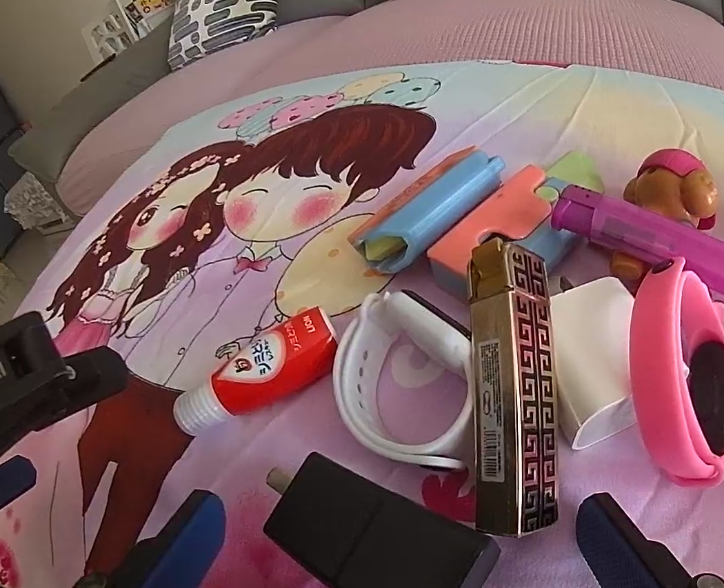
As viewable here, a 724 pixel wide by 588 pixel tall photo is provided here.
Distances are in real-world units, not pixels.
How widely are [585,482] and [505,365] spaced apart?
47 mm

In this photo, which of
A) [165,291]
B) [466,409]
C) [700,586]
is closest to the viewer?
[700,586]

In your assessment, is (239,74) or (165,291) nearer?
(165,291)

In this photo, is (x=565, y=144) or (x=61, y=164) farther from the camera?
(x=61, y=164)

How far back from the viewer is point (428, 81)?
309 mm

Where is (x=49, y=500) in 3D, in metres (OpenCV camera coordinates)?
(-0.176, 0.101, 0.166)

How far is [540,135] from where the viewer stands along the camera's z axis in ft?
0.71

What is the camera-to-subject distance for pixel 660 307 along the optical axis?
0.299 feet

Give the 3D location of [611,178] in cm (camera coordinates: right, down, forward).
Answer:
(12.0, -6.2, 17.8)

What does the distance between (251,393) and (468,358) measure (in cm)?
8.3

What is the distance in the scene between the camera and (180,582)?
2.86 inches

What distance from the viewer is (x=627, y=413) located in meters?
0.10

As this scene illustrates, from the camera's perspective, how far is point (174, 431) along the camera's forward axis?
16.7 cm

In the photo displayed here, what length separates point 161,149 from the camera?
0.43m

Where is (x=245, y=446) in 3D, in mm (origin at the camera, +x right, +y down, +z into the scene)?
(-45, 56, 150)

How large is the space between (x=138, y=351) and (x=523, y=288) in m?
0.20

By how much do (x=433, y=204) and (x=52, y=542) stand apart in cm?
24.8

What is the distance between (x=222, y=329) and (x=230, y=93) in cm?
55.8

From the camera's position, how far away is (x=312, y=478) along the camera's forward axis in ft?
0.32

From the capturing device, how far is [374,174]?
0.23 metres

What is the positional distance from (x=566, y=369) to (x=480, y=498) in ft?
0.14

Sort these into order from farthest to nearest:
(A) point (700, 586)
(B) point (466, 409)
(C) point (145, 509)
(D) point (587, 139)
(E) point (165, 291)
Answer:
(E) point (165, 291)
(D) point (587, 139)
(C) point (145, 509)
(B) point (466, 409)
(A) point (700, 586)

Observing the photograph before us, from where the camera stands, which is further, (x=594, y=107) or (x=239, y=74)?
(x=239, y=74)
